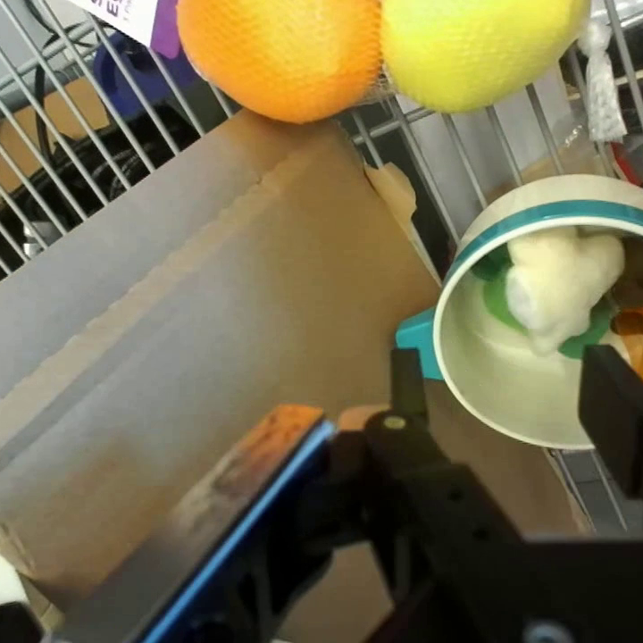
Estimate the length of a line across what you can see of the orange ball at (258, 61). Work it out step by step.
Physical size ≈ 7.9 cm
Opposite edges: (190, 61), (380, 61)
Apparent size = 380 − 190 = 190 px
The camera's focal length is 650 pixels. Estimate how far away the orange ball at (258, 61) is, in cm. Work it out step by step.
Distance from the camera = focal length × physical size ÷ apparent size = 650 × 7.9 ÷ 190 = 27.0 cm
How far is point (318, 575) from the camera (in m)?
0.12
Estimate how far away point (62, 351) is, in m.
0.21
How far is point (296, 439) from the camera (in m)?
0.12
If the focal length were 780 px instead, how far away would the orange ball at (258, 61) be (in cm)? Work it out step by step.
Distance from the camera = focal length × physical size ÷ apparent size = 780 × 7.9 ÷ 190 = 32.4 cm
